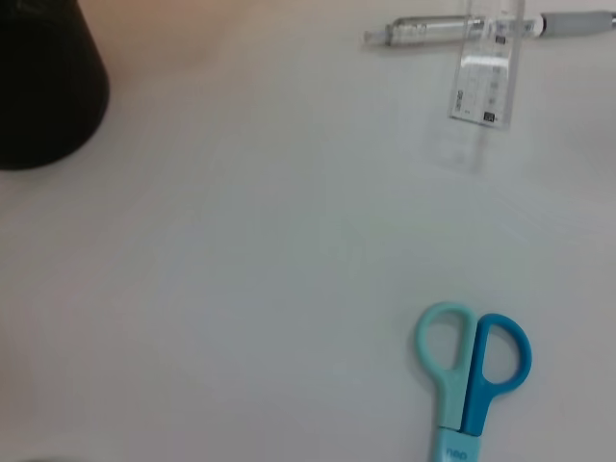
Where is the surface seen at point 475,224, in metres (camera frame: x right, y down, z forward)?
(0.084, -0.004, 0.284)

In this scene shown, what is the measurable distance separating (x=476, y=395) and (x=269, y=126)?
157 millimetres

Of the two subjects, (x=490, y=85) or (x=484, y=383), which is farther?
(x=490, y=85)

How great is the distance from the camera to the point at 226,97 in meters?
0.294

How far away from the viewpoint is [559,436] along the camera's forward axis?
25.6 cm

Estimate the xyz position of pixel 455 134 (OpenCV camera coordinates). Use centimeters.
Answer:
(7.8, -5.1, 29.9)

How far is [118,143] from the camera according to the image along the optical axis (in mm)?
282

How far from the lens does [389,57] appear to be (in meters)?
0.310

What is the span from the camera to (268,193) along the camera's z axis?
0.919 feet

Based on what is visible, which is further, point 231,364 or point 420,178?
point 420,178

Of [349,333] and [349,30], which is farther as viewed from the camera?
[349,30]

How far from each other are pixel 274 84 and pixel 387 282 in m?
0.116

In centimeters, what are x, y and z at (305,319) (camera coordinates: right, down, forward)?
(0.2, 3.8, 26.3)

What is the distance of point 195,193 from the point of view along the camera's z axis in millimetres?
277

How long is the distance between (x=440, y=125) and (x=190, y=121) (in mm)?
126

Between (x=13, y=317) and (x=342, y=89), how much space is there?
18.7 centimetres

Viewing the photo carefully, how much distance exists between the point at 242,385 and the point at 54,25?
0.159 m

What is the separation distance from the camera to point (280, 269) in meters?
0.269

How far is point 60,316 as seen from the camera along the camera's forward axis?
25.5 cm

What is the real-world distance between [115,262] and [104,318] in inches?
0.99

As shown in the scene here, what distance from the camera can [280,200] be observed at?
0.917ft
